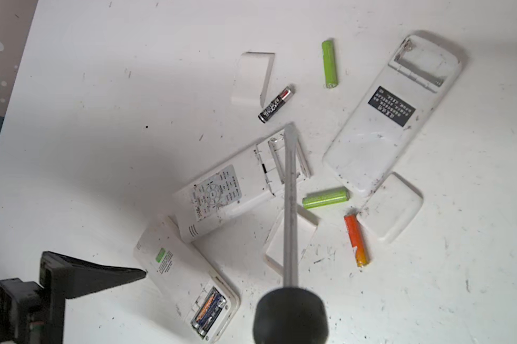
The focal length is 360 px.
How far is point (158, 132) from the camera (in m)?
0.436
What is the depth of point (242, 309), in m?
0.353
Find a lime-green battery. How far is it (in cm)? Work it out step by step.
Pixel: (329, 44)
Edge pixels: (327, 39), (332, 88)
Apparent size = √((332 − 327)² + (88 − 39)²) = 49 px
Real size ≈ 4.6 cm
Distance = focal length × real size ÷ apparent size = 360 × 4.6 ÷ 49 = 33.8 cm
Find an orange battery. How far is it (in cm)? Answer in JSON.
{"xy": [350, 217], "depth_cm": 30.9}
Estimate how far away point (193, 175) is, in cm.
40.2
